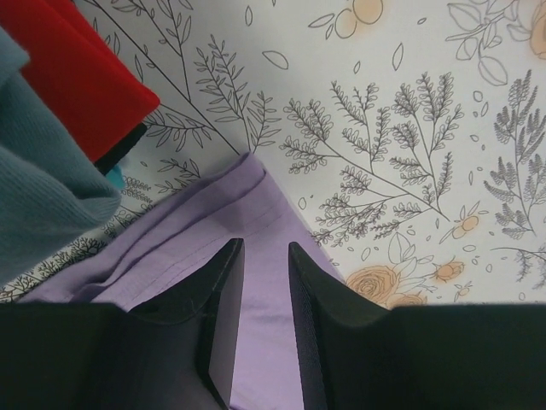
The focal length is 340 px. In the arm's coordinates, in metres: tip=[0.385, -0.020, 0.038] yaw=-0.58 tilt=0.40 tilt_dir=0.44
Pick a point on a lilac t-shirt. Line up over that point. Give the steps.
Lilac t-shirt: pixel (240, 202)
Going straight down, the gripper lands at: (255, 224)
Gap right in the image ≈ -0.007 m
Gap up in the image ≈ 0.013 m
Image right, in the arm's axes = (cos(yaw), sin(yaw)) = (cos(-0.58), sin(-0.58)) = (0.836, -0.548)
Image up, in the arm's axes = (-sin(yaw), cos(yaw)) = (0.548, 0.836)
Move = gap right × image right + gap up × image up = -0.007 × (0.836, -0.548) + 0.013 × (0.548, 0.836) = (0.001, 0.015) m
New position = tip + move = (0.385, -0.020) + (0.001, 0.015) = (0.386, -0.005) m
Length of the move = √(0.001² + 0.015²) = 0.015 m
Lined up before moving (within 0.02 m)? 0.015 < 0.02, so yes
